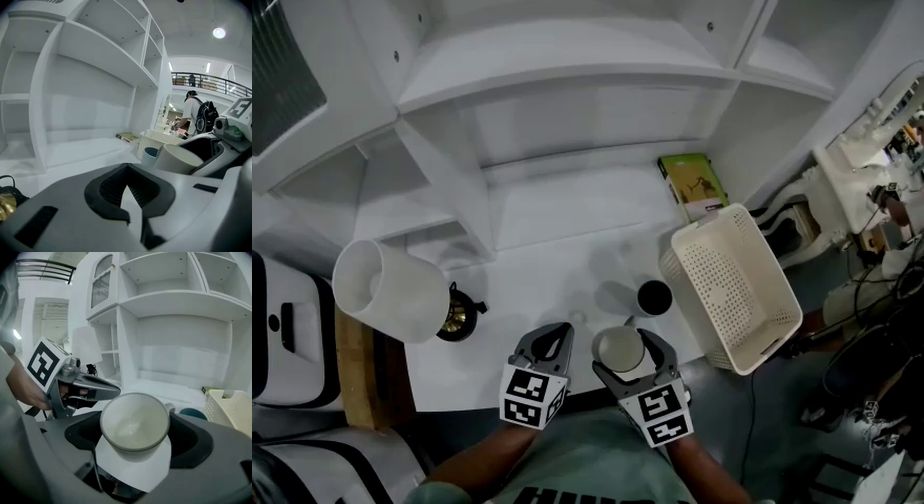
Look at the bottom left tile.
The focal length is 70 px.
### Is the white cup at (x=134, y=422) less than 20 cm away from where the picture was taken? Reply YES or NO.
YES.

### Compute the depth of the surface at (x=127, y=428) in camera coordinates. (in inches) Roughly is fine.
About 3 in.

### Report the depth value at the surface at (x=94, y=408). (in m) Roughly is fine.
About 0.36 m.

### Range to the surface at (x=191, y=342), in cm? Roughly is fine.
About 35 cm.

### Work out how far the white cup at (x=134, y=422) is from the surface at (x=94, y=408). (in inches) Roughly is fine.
About 14 in.

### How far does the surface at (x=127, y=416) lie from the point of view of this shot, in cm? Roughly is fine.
About 8 cm.

